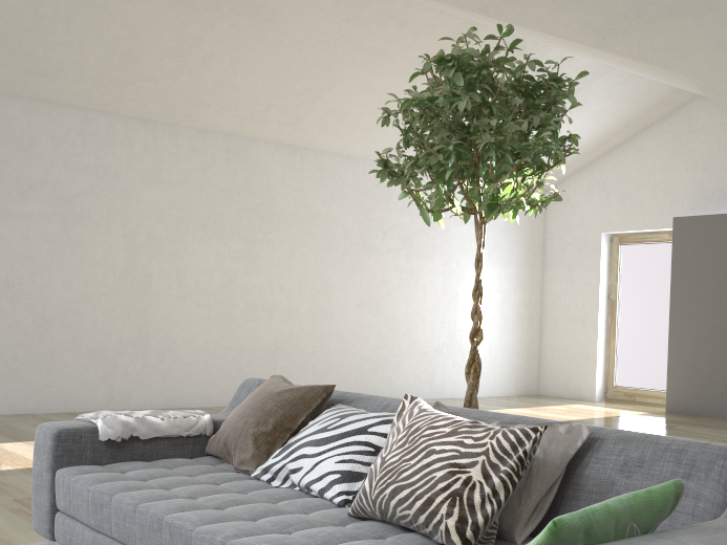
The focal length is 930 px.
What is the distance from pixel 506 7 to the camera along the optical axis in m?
6.62

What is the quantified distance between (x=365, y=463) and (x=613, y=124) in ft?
29.7

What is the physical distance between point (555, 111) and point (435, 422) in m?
1.42

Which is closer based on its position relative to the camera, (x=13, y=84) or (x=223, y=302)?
(x=13, y=84)

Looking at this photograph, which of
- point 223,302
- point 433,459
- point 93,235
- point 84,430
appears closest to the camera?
point 433,459

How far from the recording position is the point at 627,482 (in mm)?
2232

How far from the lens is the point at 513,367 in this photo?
12.1 meters

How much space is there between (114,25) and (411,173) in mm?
4886

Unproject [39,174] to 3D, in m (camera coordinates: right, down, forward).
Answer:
(-2.85, -0.85, 8.58)

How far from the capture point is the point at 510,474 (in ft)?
7.12

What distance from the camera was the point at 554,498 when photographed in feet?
7.77

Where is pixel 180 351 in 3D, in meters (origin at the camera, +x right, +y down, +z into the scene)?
(-1.79, 0.79, 9.33)

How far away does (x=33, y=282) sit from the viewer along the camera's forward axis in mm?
8516

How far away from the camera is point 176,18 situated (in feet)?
25.7

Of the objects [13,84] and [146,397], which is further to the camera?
[146,397]

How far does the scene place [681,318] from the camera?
10.3 metres

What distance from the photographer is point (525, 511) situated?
2.27 meters

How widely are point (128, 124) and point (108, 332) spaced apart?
77.6 inches

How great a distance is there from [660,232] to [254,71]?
17.8 ft

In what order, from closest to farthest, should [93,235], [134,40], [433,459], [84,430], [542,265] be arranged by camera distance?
[433,459] → [84,430] → [134,40] → [93,235] → [542,265]

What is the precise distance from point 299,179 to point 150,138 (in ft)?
5.54

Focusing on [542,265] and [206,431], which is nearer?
[206,431]

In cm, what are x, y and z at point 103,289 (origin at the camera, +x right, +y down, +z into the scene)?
(-241, 17, 889)
